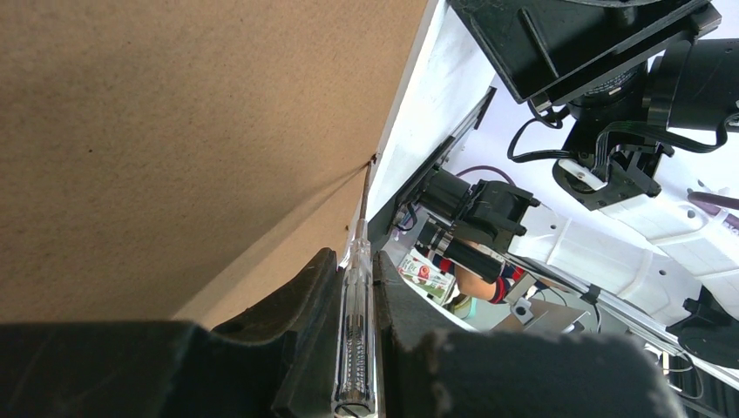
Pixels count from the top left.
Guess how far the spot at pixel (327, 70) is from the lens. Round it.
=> The depth is 13 centimeters.
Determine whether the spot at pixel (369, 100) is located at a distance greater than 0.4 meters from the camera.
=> no
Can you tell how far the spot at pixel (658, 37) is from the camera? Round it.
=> 19 centimeters.
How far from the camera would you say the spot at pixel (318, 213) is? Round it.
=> Close to 19 centimeters.
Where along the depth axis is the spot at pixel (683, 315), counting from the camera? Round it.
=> It's about 39 centimeters away.
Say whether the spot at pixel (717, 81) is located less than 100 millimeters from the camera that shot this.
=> no
